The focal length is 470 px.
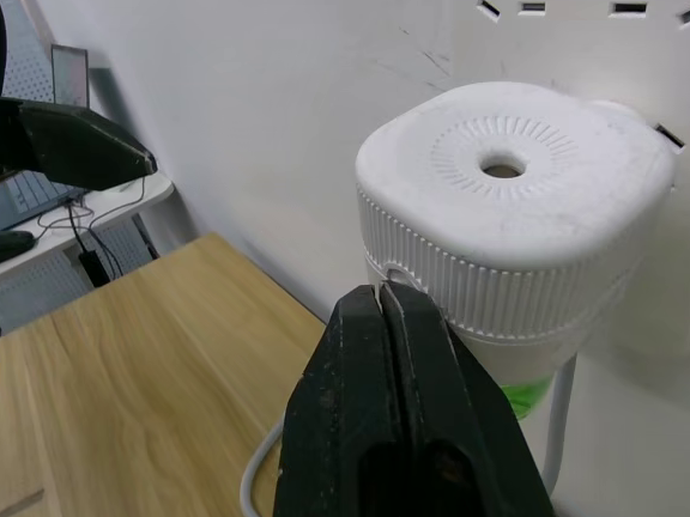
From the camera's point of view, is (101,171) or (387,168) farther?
(101,171)

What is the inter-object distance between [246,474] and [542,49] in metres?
0.308

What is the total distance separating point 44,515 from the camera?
33.3 centimetres

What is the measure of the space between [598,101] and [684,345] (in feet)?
0.266

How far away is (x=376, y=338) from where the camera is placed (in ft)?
0.241

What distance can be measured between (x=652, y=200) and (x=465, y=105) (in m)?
0.045

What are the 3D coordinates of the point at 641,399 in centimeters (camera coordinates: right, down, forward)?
(12.0, 5.7, 19.0)

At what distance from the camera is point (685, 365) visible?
0.164 metres

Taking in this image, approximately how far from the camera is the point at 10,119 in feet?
0.540

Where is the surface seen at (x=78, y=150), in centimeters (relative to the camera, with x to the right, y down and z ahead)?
(-9.1, -3.7, 15.7)

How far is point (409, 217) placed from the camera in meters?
0.086

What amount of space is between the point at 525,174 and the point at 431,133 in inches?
0.92

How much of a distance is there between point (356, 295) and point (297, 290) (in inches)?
16.45

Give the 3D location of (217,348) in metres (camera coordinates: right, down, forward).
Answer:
(-0.118, 0.084, 0.433)

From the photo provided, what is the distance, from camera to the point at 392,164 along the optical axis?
95 mm

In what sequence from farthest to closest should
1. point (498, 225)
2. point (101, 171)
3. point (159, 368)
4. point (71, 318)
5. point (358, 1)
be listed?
point (71, 318) > point (159, 368) > point (358, 1) > point (101, 171) > point (498, 225)

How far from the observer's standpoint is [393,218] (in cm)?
9.0

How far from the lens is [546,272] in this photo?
2.95 inches

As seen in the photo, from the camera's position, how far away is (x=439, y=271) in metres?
0.085

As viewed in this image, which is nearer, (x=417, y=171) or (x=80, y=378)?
(x=417, y=171)

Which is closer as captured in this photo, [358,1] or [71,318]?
[358,1]

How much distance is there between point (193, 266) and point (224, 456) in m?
0.274

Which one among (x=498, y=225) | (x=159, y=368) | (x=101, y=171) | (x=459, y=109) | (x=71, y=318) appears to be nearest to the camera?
(x=498, y=225)
